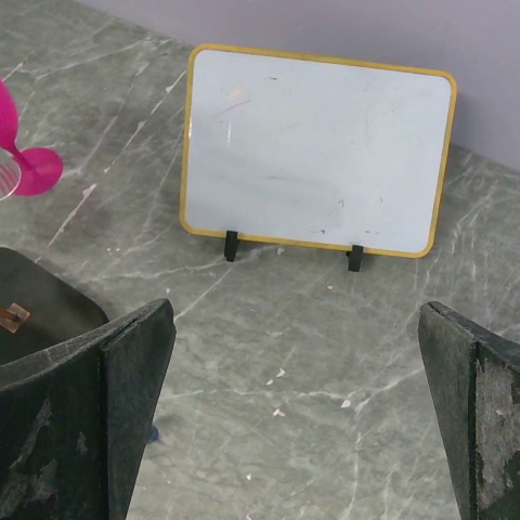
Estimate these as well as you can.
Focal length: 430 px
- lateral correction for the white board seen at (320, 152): right
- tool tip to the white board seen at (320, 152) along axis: 0.318 m
